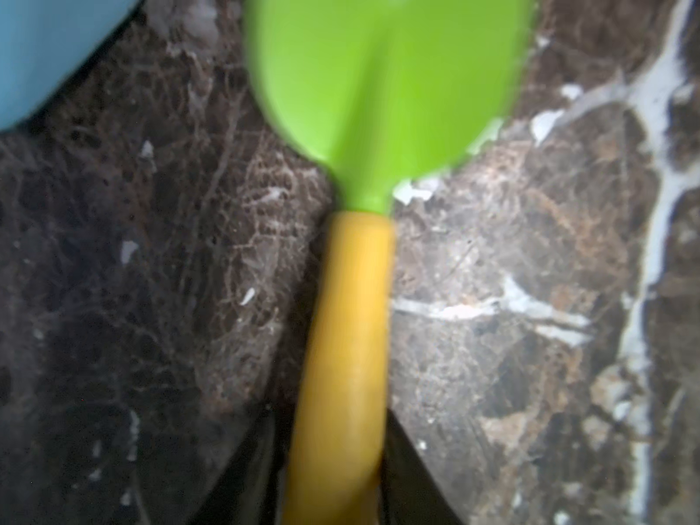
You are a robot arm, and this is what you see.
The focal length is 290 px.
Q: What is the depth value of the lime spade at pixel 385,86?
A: approximately 7.7 centimeters
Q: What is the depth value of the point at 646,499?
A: approximately 10.9 centimeters
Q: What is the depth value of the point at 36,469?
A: approximately 9.4 centimeters
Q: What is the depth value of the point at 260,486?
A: approximately 6.7 centimeters
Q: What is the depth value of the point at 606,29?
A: approximately 9.0 centimeters
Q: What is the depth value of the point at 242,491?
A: approximately 6.3 centimeters
